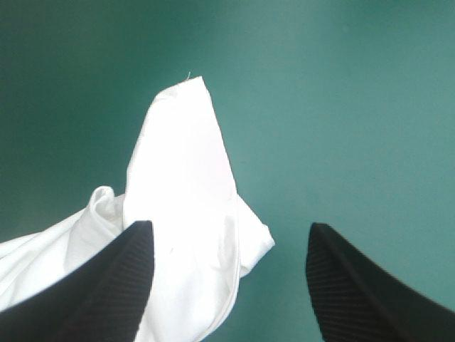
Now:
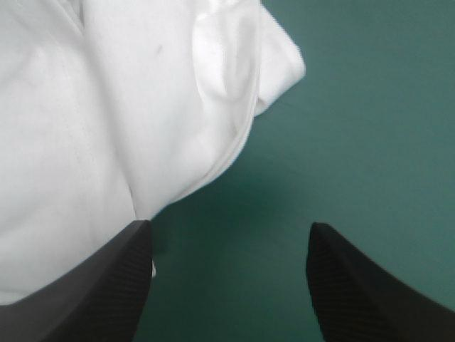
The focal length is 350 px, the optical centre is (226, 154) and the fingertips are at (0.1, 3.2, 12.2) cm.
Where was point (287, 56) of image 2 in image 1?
[260, 235]
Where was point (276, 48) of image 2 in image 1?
[252, 229]
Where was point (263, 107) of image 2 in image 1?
[246, 271]
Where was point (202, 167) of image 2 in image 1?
[206, 323]
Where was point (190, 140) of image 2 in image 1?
[195, 305]
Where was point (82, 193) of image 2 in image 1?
out of view
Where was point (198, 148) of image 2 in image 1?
[202, 309]
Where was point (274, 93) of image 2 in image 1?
[253, 261]
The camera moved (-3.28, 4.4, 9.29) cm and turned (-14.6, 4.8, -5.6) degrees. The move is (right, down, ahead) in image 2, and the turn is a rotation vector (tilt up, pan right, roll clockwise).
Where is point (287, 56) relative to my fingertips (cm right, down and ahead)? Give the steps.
Same point in image 1: (260, 235)
Lens distortion: small
Corrected for the turn = (260, 235) rotated by (14.6, -4.8, 5.6) degrees = (226, 146)
Shift in y = 146 - 56 = 90 px
Pixels from centre = 146 - 154 = -8 px
Depth = (focal length · move down - pixels from centre · move ahead) / shift = (350 · 4.4 - (-8) · 9.29) / 90 = (1540 - (-74.32)) / 90 = 1614.32 / 90 = 17.9 cm
Right of the camera = (x - centre x) · depth / focal length = (287 - 226) · 17.9 / 350 = 3.1 cm
Down from the camera = (y - centre y) · depth / focal length = (56 - 154) · 17.9 / 350 = -5.0 cm
Offset = (right, down, depth) - fingertips = (3.1, -5.0, 17.9) - (0.1, 3.2, 12.2) = (3.0, -8.2, 5.7) cm
Between the fingers? no
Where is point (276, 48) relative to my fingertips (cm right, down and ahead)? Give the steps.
Same point in image 1: (252, 229)
Lens distortion: small
Corrected for the turn = (252, 229) rotated by (14.6, -4.8, 5.6) degrees = (219, 139)
Shift in y = 139 - 48 = 91 px
Pixels from centre = 139 - 154 = -15 px
Depth = (focal length · move down - pixels from centre · move ahead) / shift = (350 · 4.4 - (-15) · 9.29) / 91 = (1540 - (-139.35)) / 91 = 1679.35 / 91 = 18.5 cm
Right of the camera = (x - centre x) · depth / focal length = (276 - 226) · 18.5 / 350 = 2.6 cm
Down from the camera = (y - centre y) · depth / focal length = (48 - 154) · 18.5 / 350 = -5.6 cm
Offset = (right, down, depth) - fingertips = (2.6, -5.6, 18.5) - (0.1, 3.2, 12.2) = (2.5, -8.8, 6.3) cm
Between the fingers? no
